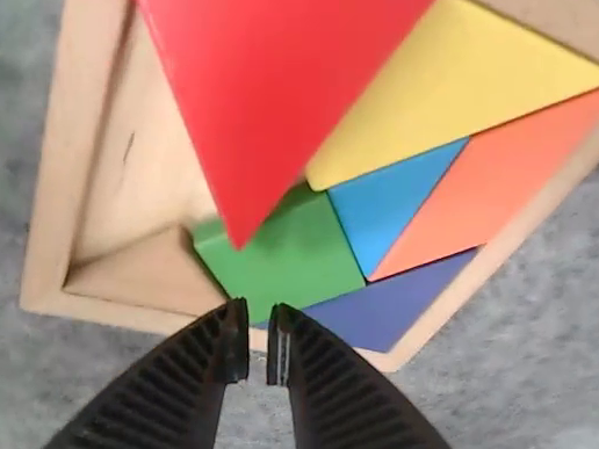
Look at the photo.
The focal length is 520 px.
[request] How far is the wooden tray at pixel (57,189) from where the picture was taken?
(A) 11.9 cm
(B) 3.5 cm
(C) 22.1 cm
(D) 6.4 cm
[reply] (A) 11.9 cm
[request] In terms of distance to the camera, which is greater: pixel (149,159) or pixel (569,302)?
(A) pixel (569,302)
(B) pixel (149,159)
[reply] (A) pixel (569,302)
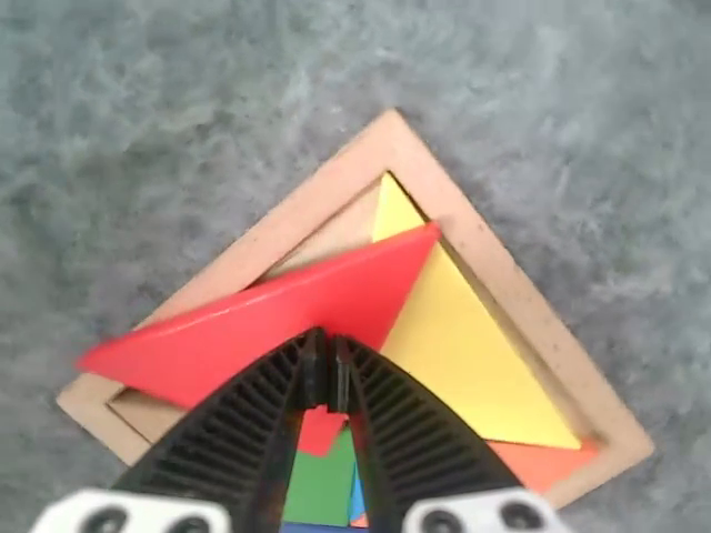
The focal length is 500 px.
[request] How far is the flat yellow triangle at pixel (467,354) from where the picture was taken?
(A) 13.0 cm
(B) 25.0 cm
[reply] (A) 13.0 cm
[request] In terms of distance to the camera, which is greater: pixel (557,500) or the square wooden tray at pixel (323,191)?
(A) pixel (557,500)
(B) the square wooden tray at pixel (323,191)
[reply] (A) pixel (557,500)
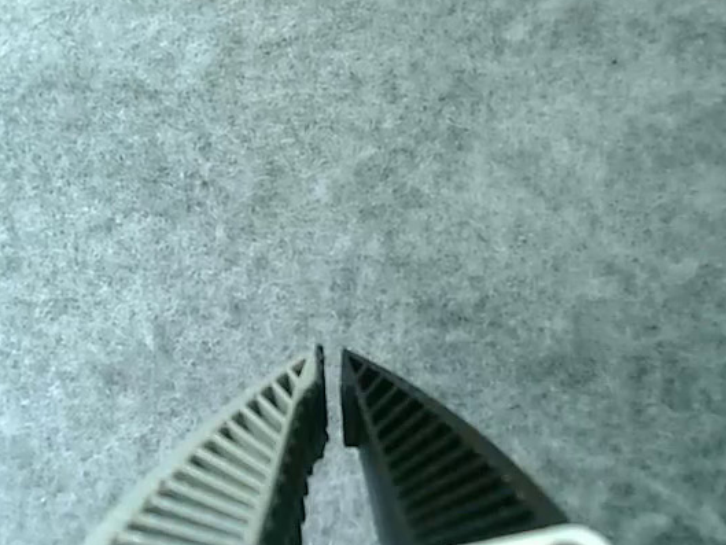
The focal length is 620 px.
[request] How far is the grey carpet at pixel (228,124) from where the picture was taken?
(A) 31.8 cm
(B) 17.1 cm
[reply] (B) 17.1 cm
[request] In terms of distance to the camera, which is greater: pixel (131,243) or pixel (626,328)?
(A) pixel (626,328)
(B) pixel (131,243)
[reply] (B) pixel (131,243)
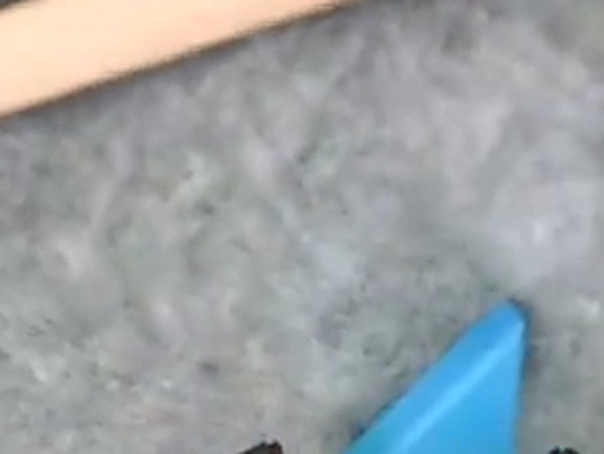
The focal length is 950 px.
[request] How far is pixel (349,34) from where the picture was taken?
(A) 11.6 cm
(B) 18.9 cm
[reply] (A) 11.6 cm
